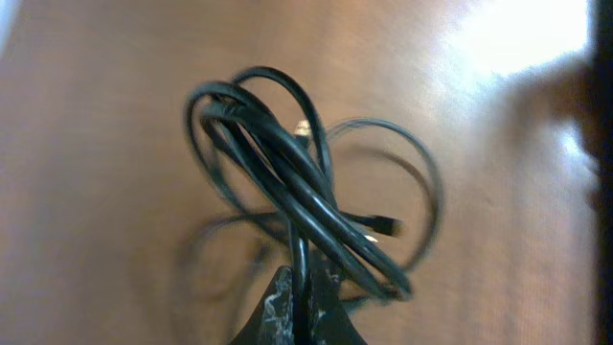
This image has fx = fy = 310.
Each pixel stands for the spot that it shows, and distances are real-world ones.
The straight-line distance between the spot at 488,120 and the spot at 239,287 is 0.286 metres.
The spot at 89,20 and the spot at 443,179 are 0.481 metres apart.
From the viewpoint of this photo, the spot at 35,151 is 0.385 metres away.
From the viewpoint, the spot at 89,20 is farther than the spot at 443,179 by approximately 0.121 metres.
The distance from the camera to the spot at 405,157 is 0.298 metres.
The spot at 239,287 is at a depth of 0.305 metres.
